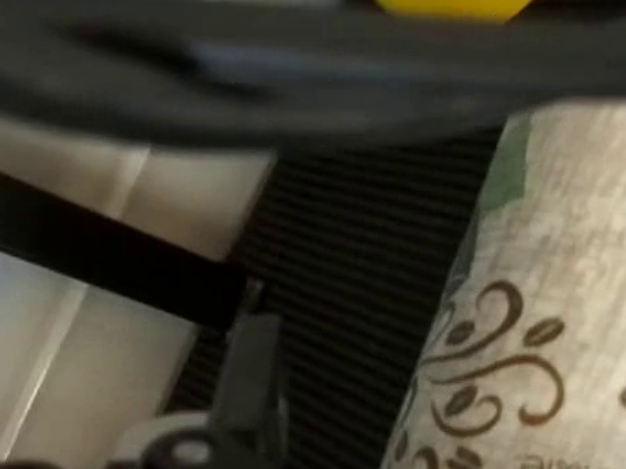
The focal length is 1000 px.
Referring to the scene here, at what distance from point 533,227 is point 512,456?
0.06 metres

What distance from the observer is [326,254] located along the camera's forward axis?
0.37 metres

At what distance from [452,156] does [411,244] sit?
0.110ft

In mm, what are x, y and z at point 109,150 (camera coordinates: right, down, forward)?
(-78, -32, 390)

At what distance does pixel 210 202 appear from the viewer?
0.42 m

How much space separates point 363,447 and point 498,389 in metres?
0.13

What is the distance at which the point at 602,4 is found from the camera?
0.32 m

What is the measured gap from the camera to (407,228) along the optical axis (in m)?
0.34

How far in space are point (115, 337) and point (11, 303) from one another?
44 millimetres

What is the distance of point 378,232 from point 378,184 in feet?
0.06

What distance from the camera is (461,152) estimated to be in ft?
1.11

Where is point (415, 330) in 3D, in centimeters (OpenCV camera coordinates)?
(3.4, 3.1, 32.4)

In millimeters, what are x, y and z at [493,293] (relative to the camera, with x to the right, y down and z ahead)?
(38, 13, 211)

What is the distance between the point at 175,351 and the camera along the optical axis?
0.42 metres

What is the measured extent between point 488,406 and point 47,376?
24.9 centimetres

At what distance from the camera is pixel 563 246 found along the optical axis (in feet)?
0.69

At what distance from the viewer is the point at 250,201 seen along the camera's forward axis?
42.4cm

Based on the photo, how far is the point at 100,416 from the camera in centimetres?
41.3
